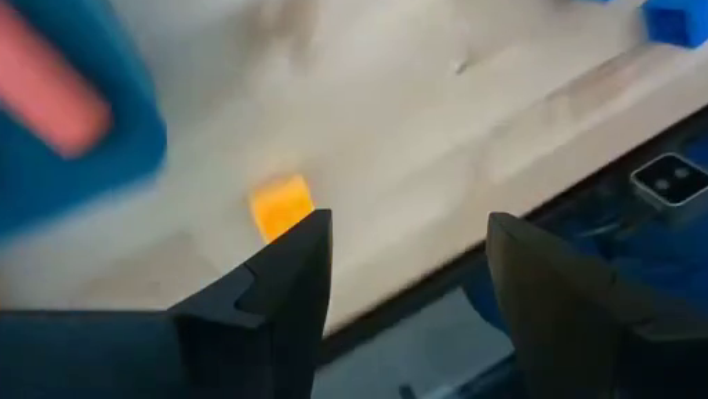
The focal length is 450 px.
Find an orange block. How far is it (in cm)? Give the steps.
Position in the image: (280, 205)
Edge pixels: (256, 220), (309, 193)
Apparent size = √((309 − 256)² + (220 − 193)²) = 59 px
True size ≈ 3.4 cm
Depth = focal length × true size ÷ apparent size = 450 × 3.4 ÷ 59 = 25.9 cm
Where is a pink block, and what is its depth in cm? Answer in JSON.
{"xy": [25, 71], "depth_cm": 18.0}
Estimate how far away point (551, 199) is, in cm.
36.5
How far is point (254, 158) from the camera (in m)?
0.26
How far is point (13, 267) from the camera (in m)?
0.24
